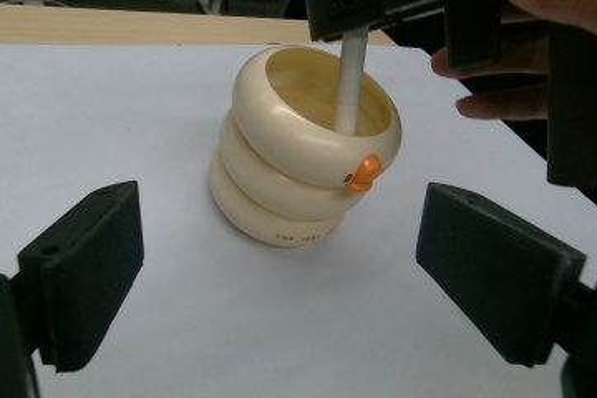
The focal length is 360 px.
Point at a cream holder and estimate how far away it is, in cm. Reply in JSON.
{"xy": [294, 171], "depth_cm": 18.6}
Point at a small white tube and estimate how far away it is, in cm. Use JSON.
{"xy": [354, 53], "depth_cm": 19.0}
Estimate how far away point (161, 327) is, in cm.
19.2
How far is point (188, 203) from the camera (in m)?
0.247
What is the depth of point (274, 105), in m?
0.180
